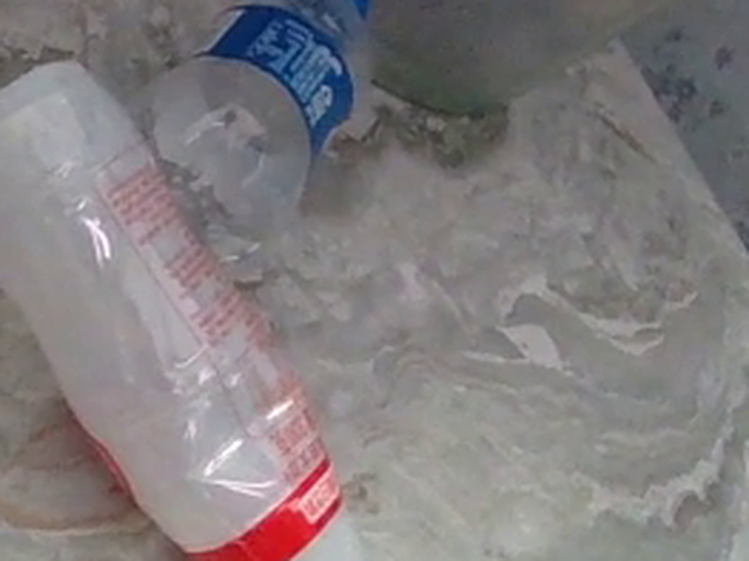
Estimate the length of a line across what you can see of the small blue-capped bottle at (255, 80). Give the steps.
Real span: about 4.9 cm
Opposite edges: (215, 38), (321, 149)
Span in the image = sqrt((321 - 215)^2 + (149 - 38)^2) = 153 px
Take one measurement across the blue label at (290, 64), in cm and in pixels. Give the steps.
Real span: about 4.9 cm
Opposite edges: (237, 16), (349, 119)
Span in the image = sqrt((349 - 237)^2 + (119 - 16)^2) = 152 px
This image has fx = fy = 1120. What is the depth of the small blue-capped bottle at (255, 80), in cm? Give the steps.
Depth = focal length * real span / span in the image = 1120 * 4.9 / 153 = 35.9 cm
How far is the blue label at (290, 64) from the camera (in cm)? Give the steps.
Depth = focal length * real span / span in the image = 1120 * 4.9 / 152 = 36.1 cm
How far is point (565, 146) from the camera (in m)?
0.56
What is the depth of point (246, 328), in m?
0.31
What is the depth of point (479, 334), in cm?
45.0
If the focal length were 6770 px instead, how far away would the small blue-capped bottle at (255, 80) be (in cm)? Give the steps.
Depth = focal length * real span / span in the image = 6770 * 4.9 / 153 = 216.8 cm
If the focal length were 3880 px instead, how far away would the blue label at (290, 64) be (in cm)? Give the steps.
Depth = focal length * real span / span in the image = 3880 * 4.9 / 152 = 125.1 cm
